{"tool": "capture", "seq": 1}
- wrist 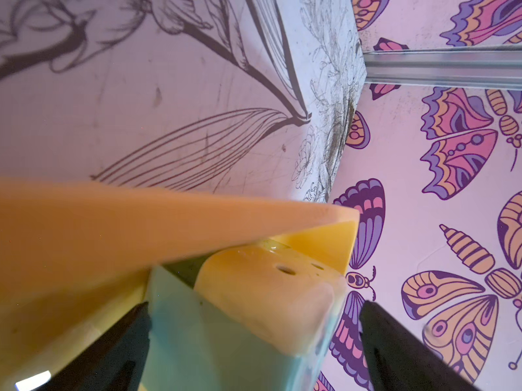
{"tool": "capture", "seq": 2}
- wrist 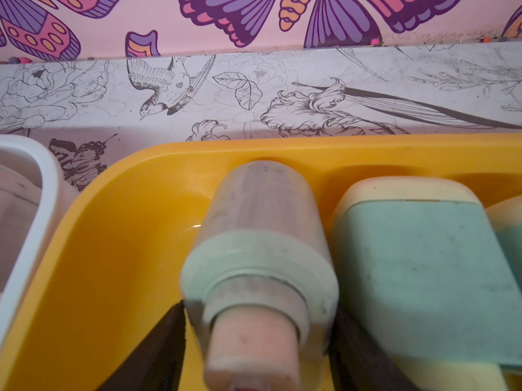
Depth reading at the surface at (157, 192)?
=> Approx. 13.4 centimeters.
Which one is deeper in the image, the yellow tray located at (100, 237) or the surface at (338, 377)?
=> The yellow tray located at (100, 237).
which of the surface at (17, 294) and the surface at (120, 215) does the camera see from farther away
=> The surface at (120, 215).
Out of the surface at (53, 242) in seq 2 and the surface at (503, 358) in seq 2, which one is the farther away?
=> The surface at (53, 242) in seq 2.
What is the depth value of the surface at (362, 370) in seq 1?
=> Approx. 37.9 centimeters.
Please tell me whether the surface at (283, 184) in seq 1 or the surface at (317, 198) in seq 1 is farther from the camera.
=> The surface at (317, 198) in seq 1.
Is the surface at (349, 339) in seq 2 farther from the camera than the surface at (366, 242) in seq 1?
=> No.
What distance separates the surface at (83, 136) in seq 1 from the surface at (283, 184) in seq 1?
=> Approx. 16.3 centimeters.
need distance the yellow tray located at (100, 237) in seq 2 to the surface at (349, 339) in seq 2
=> Approx. 12.3 centimeters.
